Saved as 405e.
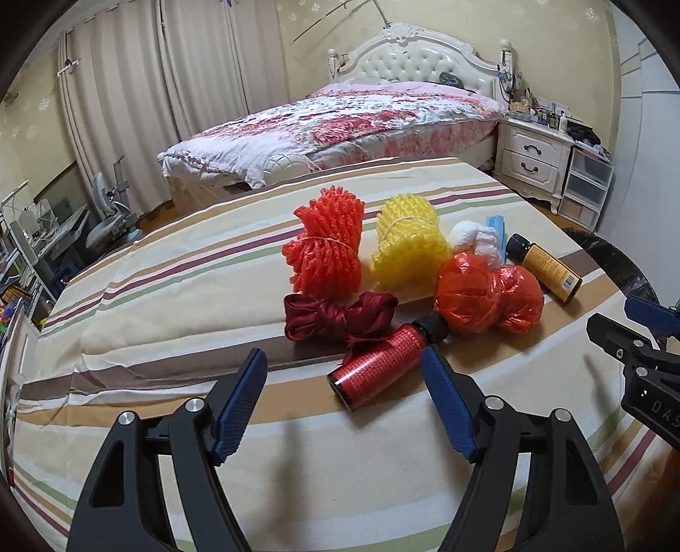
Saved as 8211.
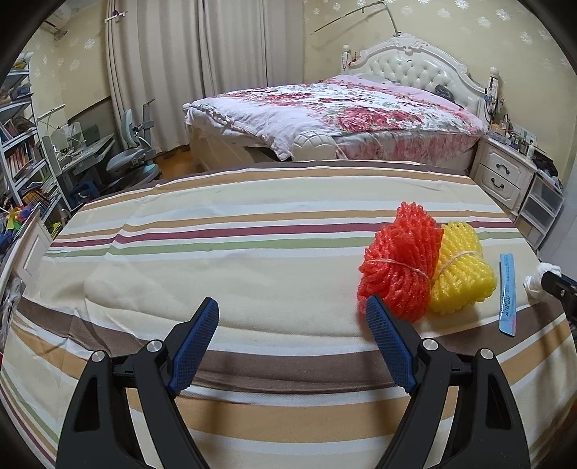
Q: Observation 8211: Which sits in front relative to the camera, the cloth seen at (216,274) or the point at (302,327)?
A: the point at (302,327)
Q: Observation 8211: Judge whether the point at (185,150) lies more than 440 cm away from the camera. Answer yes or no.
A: no
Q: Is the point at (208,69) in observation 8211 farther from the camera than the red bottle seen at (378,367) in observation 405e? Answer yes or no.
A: yes
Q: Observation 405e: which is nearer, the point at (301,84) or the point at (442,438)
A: the point at (442,438)
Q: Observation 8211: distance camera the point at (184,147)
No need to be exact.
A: 232 cm
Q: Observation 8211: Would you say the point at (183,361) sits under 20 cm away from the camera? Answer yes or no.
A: yes
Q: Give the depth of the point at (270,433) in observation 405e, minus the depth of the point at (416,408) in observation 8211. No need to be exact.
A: 8 cm
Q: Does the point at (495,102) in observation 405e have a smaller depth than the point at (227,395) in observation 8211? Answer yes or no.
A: no
